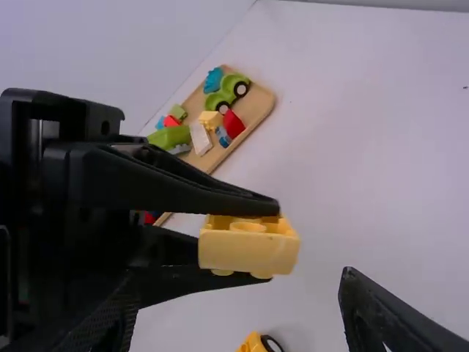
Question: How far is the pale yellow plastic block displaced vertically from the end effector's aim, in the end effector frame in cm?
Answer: 0.7 up

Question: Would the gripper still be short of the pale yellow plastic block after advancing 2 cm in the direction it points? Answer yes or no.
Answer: no

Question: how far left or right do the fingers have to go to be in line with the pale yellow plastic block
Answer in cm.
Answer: 0.4 to the right

